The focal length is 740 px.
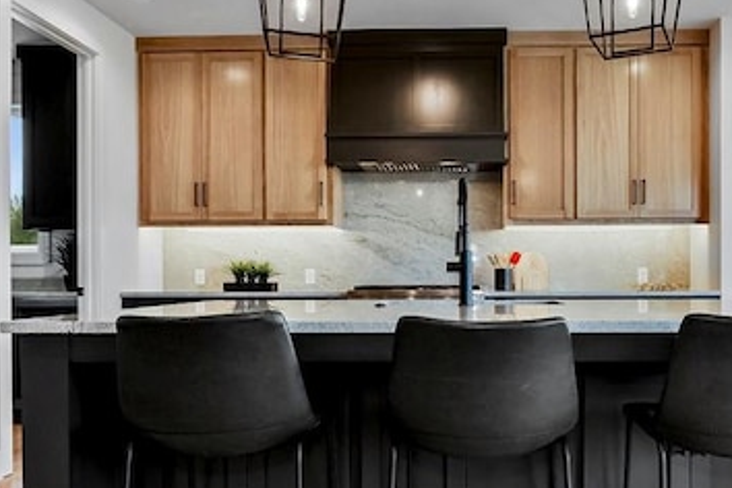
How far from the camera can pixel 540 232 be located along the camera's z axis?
5090 mm

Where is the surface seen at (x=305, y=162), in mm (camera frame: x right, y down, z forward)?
(-384, -527, 5005)

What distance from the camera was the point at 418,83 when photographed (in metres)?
4.83

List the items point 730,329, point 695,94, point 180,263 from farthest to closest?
point 180,263 → point 695,94 → point 730,329

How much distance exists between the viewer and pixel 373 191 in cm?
537

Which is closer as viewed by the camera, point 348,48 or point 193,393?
point 193,393

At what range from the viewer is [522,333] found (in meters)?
1.63

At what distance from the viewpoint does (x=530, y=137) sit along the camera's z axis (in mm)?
4781

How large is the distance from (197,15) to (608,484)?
3851mm

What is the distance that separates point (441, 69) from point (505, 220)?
1.05m

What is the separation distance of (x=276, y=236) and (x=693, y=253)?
291cm

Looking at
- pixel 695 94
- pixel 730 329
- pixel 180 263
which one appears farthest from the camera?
pixel 180 263

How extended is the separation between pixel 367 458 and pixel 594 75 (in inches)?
135

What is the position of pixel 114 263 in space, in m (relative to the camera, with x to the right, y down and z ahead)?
(-1.55, 0.13, 4.86)

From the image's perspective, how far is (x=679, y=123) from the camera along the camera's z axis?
4637 millimetres

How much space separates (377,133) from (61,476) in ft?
10.7

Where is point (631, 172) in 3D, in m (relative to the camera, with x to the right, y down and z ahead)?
(1.71, -0.46, 4.66)

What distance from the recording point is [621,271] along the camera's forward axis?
16.5ft

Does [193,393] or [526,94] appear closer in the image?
[193,393]

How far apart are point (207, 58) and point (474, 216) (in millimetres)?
2059

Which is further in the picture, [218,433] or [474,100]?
[474,100]

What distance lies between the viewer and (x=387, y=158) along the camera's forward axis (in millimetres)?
4840

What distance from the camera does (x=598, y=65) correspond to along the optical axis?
4720 mm
